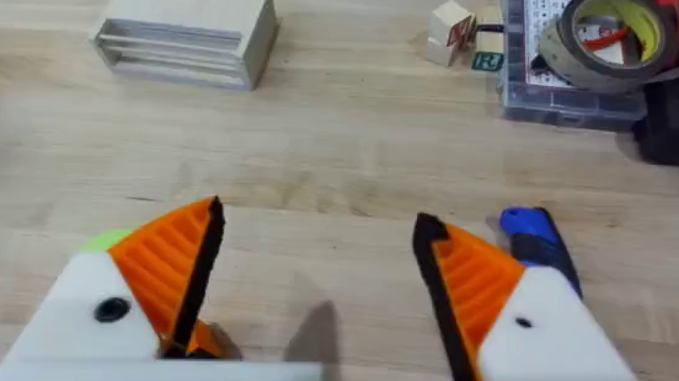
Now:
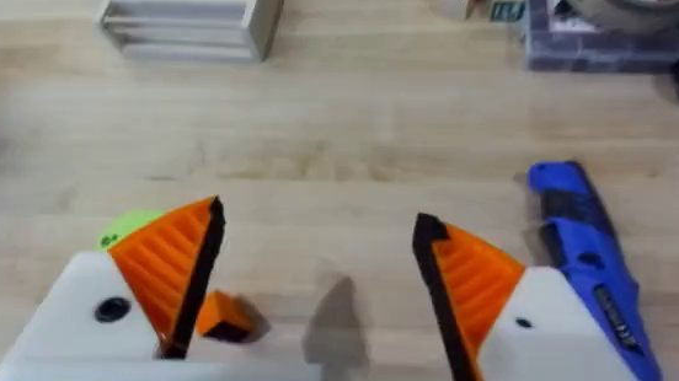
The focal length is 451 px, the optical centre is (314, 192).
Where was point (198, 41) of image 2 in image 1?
[190, 65]
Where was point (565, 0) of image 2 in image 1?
[541, 56]
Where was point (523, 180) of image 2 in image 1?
[494, 222]
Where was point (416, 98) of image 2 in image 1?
[398, 138]
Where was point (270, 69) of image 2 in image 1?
[259, 98]
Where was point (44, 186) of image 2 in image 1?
[21, 198]
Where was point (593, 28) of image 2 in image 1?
[564, 85]
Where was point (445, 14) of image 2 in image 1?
[430, 59]
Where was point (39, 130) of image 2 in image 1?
[21, 141]
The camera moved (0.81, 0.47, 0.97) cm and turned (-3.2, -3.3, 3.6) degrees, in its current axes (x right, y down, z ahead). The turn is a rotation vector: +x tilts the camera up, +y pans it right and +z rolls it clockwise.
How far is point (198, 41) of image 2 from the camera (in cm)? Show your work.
In image 1: (190, 65)
Lens distortion: small
Corrected for the turn = (190, 65) rotated by (3.2, 3.3, -3.6) degrees = (207, 47)
Disparity in x = 207 − 198 = 9 px, too small to triangulate
Estimated depth ≈ 51.6 cm
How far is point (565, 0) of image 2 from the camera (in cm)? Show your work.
In image 1: (541, 56)
Lens distortion: small
Corrected for the turn = (541, 56) rotated by (3.2, 3.3, -3.6) degrees = (569, 8)
Disparity in y = 8 − 0 = 8 px, too small to triangulate
Estimated depth ≈ 42.7 cm
